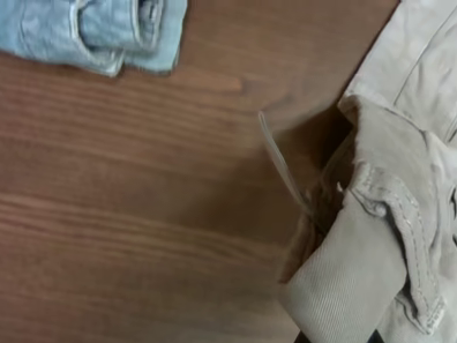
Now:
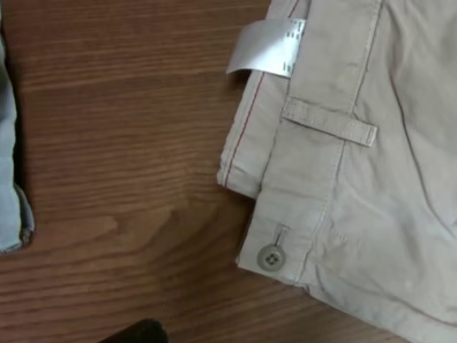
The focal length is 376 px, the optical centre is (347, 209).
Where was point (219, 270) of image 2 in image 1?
[307, 152]
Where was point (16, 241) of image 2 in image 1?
[168, 67]
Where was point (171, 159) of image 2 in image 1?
[300, 53]
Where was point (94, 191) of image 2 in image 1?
[232, 54]
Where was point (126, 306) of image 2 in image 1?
[227, 153]
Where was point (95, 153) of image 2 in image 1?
[243, 24]
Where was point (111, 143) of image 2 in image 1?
[258, 22]
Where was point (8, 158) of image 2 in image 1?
[184, 1]
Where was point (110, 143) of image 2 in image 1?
[257, 22]
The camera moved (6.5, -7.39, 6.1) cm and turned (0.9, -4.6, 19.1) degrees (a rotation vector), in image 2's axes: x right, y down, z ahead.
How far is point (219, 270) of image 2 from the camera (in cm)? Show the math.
In image 1: (307, 152)
Lens distortion: small
Corrected for the turn = (307, 152) rotated by (-0.9, 4.6, -19.1) degrees = (322, 169)
Parallax in x = 322 - 219 = 103 px
Pixels from centre = 322 - 347 = -25 px
Depth = (focal length * move right - pixels from centre * move ahead) / parallax = (376 * 6.5 - (-25) * 6.1) / 103 = (2444 - (-152.5)) / 103 = 2596.5 / 103 = 25.2 cm
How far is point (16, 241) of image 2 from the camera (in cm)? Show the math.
In image 1: (168, 67)
Lens distortion: too large to triangulate
Estimated depth ≈ 22.4 cm
